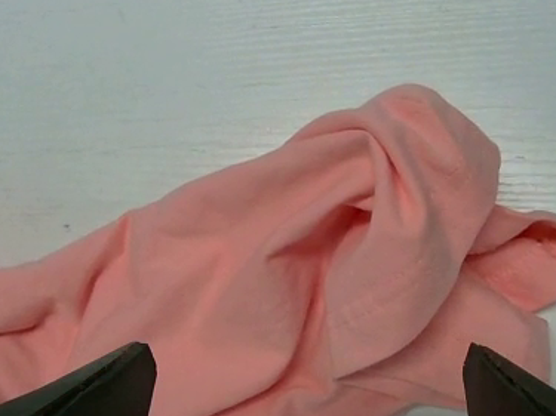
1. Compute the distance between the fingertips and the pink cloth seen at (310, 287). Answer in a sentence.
The gap from the gripper tips to the pink cloth is around 10 centimetres.
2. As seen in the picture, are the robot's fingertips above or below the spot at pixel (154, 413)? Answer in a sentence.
In the picture, the robot's fingertips are above the spot at pixel (154, 413).
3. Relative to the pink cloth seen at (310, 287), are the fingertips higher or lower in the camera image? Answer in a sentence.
In the camera image, the fingertips appear lower than the pink cloth seen at (310, 287).
